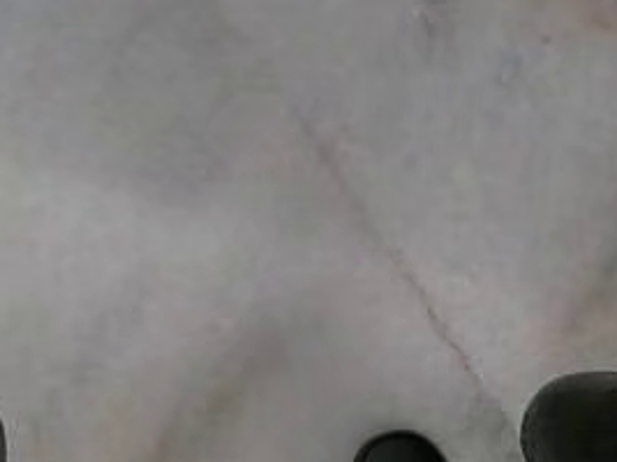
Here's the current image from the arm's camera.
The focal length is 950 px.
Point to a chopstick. No chopstick in view, so I can't say.
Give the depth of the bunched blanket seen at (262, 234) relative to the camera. I don't see any bunched blanket in this image.
